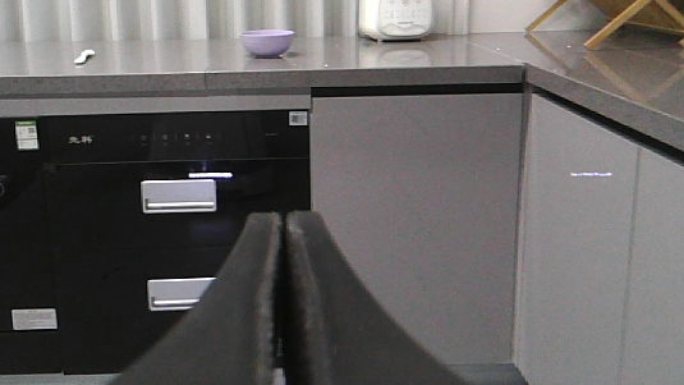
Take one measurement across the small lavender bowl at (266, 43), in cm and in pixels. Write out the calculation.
Real span ≈ 11.3 cm
Edges: (243, 43), (290, 43)
Apparent span = 290 - 243 = 47 px
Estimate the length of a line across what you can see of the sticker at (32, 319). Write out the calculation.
Real span ≈ 10.1 cm
Edges: (12, 319), (56, 319)
Apparent span = 56 - 12 = 44 px
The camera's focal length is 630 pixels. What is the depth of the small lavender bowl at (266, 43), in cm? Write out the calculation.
Depth = focal length * real span / apparent span = 630 * 11.3 / 47 = 151.5 cm
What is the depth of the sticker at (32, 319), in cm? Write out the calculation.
Depth = focal length * real span / apparent span = 630 * 10.1 / 44 = 144.6 cm
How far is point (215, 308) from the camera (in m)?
0.08
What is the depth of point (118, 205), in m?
1.42
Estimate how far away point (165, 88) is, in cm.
135.6
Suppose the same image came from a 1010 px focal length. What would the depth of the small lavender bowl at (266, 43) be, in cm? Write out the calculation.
Depth = focal length * real span / apparent span = 1010 * 11.3 / 47 = 242.8 cm
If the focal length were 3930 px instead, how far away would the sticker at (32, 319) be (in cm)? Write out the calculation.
Depth = focal length * real span / apparent span = 3930 * 10.1 / 44 = 902.1 cm
